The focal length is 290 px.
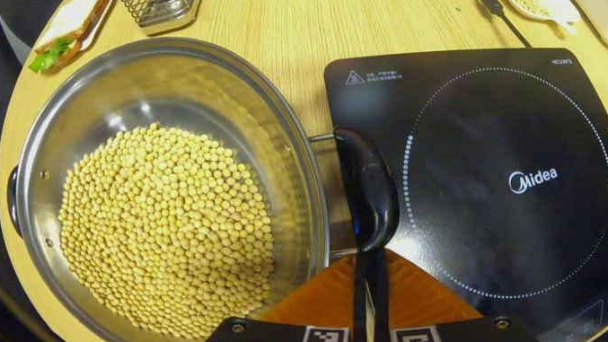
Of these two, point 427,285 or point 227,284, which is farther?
point 227,284

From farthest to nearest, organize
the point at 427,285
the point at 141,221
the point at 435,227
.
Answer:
the point at 141,221 → the point at 435,227 → the point at 427,285

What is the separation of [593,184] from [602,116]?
8.1 cm

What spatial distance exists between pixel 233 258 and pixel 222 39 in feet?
0.78

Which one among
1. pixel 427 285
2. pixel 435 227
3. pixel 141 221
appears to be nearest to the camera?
pixel 427 285

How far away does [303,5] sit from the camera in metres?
0.27

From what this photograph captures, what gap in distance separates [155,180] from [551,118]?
1.069 ft

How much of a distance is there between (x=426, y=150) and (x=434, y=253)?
73mm

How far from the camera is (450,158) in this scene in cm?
16.3

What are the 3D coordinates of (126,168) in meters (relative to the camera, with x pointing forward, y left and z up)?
(0.226, 0.162, -0.006)

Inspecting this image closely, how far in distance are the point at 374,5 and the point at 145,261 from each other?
1.219 feet

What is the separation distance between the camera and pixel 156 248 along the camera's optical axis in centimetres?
20.8

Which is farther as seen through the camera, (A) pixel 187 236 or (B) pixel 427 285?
(A) pixel 187 236

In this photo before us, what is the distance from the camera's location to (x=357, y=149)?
0.16 metres

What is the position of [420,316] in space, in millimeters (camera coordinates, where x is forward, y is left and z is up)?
(84, -37, -61)

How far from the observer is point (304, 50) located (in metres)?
0.25

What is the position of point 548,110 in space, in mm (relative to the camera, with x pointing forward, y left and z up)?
(158, -187, 44)

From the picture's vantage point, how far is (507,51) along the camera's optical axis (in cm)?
17.5

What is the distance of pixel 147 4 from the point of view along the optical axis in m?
0.25

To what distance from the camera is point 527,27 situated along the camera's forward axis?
238 millimetres

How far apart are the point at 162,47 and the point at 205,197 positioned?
0.13 meters

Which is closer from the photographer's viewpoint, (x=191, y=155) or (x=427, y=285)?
(x=427, y=285)

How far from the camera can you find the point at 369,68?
184 millimetres
